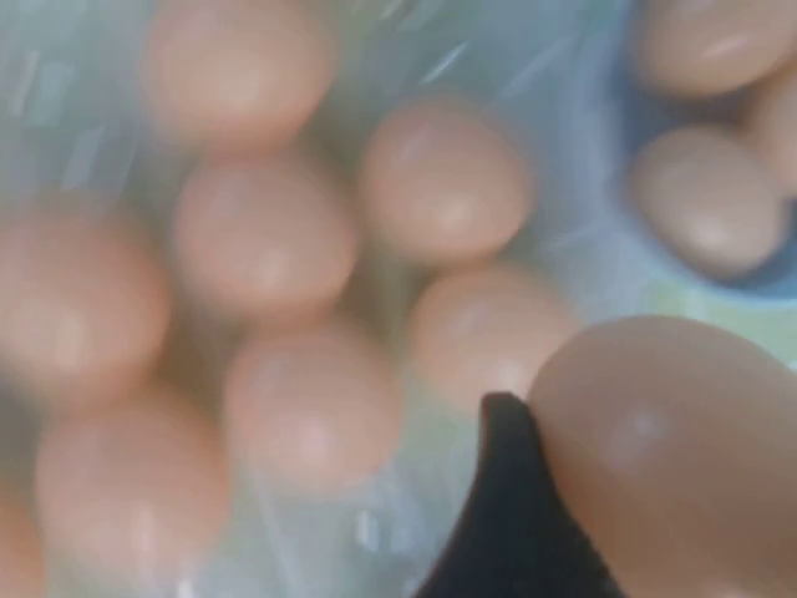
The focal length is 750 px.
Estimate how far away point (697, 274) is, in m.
0.22
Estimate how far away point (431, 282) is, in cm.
22.7
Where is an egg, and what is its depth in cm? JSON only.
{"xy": [446, 183], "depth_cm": 21.3}
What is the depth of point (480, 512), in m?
0.08
